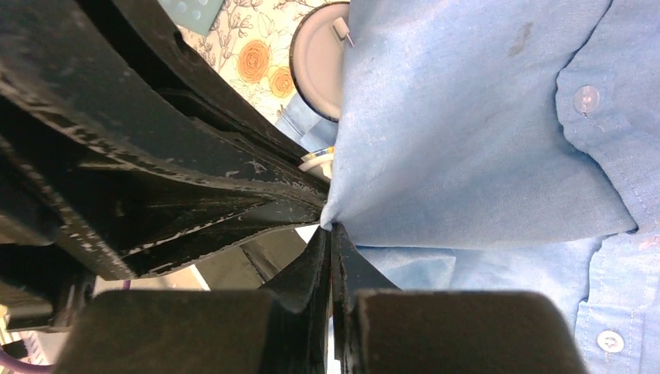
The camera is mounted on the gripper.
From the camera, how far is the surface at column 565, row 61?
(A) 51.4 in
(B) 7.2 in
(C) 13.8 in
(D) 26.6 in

(B)

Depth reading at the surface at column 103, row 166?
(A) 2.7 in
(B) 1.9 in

(A)

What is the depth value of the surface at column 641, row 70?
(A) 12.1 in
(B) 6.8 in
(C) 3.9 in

(B)

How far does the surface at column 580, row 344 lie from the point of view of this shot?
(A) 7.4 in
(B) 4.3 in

(A)

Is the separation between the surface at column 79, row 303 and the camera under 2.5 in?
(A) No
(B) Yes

(A)

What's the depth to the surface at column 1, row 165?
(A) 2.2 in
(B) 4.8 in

(A)

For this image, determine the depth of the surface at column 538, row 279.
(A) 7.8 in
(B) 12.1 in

(A)

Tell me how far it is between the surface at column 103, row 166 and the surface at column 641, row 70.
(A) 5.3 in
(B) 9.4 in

(B)

